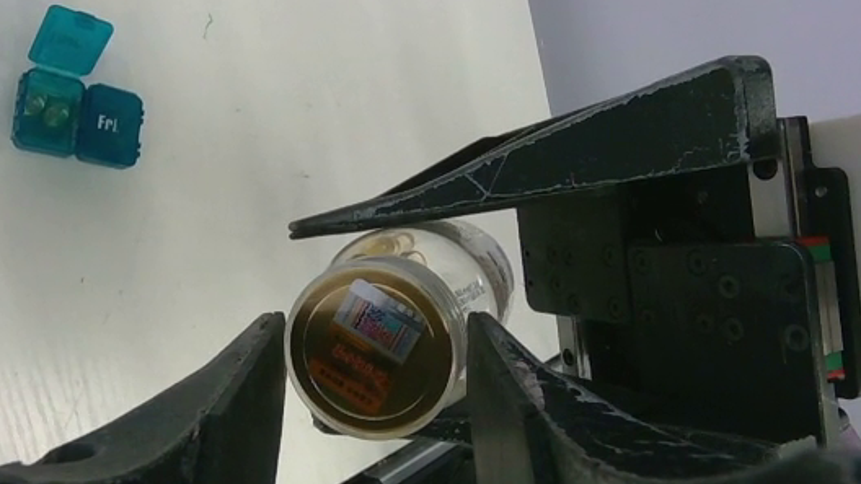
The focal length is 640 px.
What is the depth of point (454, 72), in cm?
54.5
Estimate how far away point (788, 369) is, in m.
0.13
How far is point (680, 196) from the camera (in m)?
0.17
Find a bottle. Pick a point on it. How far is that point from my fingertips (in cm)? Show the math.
Where the fingertips would meet: at (374, 327), depth ≈ 14.9 cm
Bottle: at (377, 326), depth ≈ 13.5 cm
Ahead = object depth - fingertip depth = 13.5 - 14.9 = -1.4 cm
Right of the fingertips ≈ 0.1 cm
Down from the fingertips ≈ -0.2 cm
Straight-line distance = √(ahead² + right² + down²) = √((-1.4)² + 0.1² + (-0.2)²) = 1.4 cm
